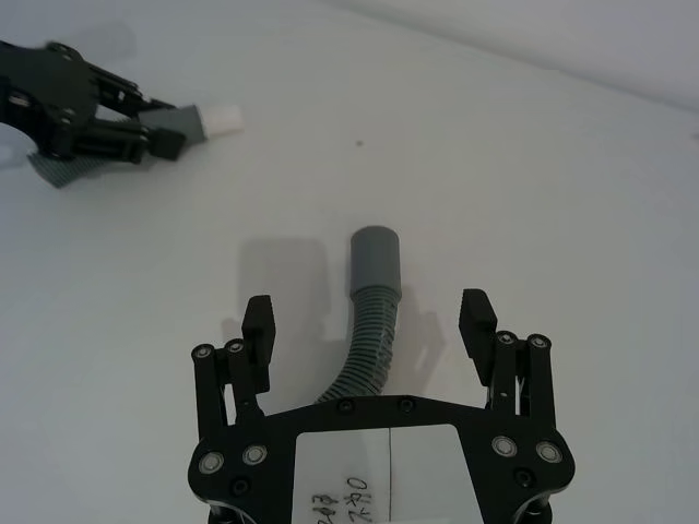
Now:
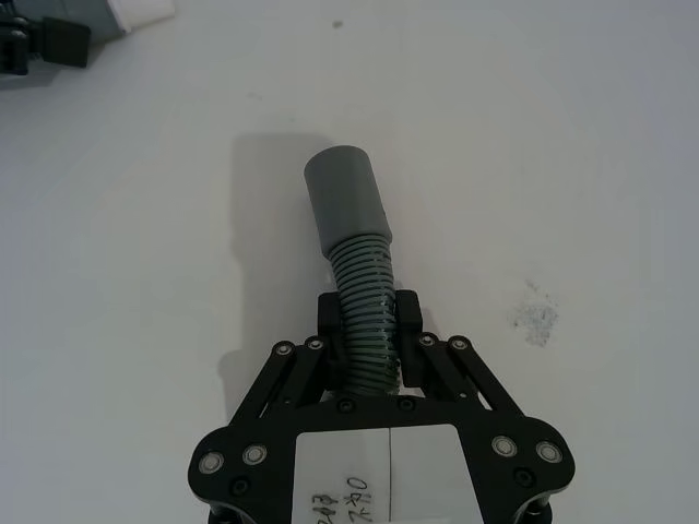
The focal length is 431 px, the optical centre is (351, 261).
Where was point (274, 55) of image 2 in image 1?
[310, 163]
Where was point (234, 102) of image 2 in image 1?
[278, 192]
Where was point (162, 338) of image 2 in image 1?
hidden
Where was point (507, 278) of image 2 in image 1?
hidden
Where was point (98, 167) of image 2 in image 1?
[176, 229]
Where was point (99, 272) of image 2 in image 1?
[167, 303]
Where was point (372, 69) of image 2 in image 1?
[380, 178]
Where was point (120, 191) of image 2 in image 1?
[189, 247]
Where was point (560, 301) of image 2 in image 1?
hidden
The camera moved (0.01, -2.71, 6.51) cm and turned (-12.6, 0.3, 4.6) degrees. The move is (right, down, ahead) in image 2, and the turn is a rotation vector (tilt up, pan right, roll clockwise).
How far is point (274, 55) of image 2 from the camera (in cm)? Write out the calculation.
Match in image 1: (310, 163)
Lens distortion: small
With the camera's turn undone = (310, 163) rotated by (12.6, -0.3, -4.6) degrees = (292, 60)
Shift in x = 292 - 274 = 18 px
Pixels from centre = 292 - 351 = -59 px
Depth = (focal length * move right - pixels from centre * move ahead) / shift = (431 * 0.01 - (-59) * 6.51) / 18 = (4.31 - (-384.09)) / 18 = 388.4 / 18 = 21.6 cm
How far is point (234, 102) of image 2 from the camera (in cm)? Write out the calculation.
Match in image 1: (278, 192)
Lens distortion: small
With the camera's turn undone = (278, 192) rotated by (12.6, -0.3, -4.6) degrees = (262, 96)
Shift in x = 262 - 234 = 28 px
Pixels from centre = 262 - 351 = -89 px
Depth = (focal length * move right - pixels from centre * move ahead) / shift = (431 * 0.01 - (-89) * 6.51) / 28 = (4.31 - (-579.39)) / 28 = 583.7 / 28 = 20.8 cm
